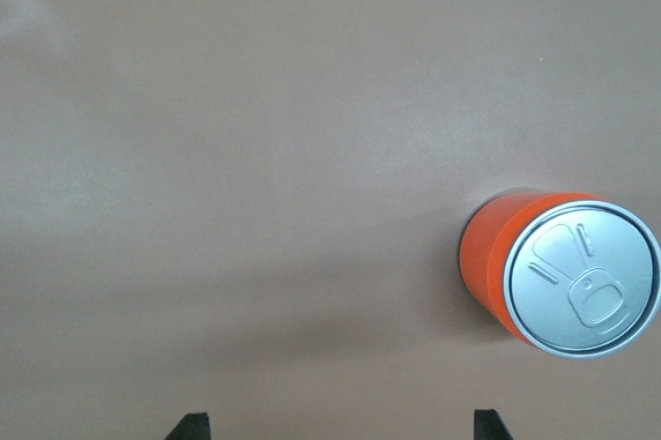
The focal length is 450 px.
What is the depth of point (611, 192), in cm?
63.5
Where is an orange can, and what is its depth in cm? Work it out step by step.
Position in the image: (566, 267)
Endpoints: (531, 343), (591, 194)
Span in the image = sqrt((591 - 531)^2 + (343 - 194)^2) = 161 px
Actual span ≈ 16.2 cm
Distance from the camera = focal length * actual span / span in the image = 450 * 16.2 / 161 = 45.3 cm
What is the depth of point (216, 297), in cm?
67.1
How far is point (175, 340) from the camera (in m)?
0.682
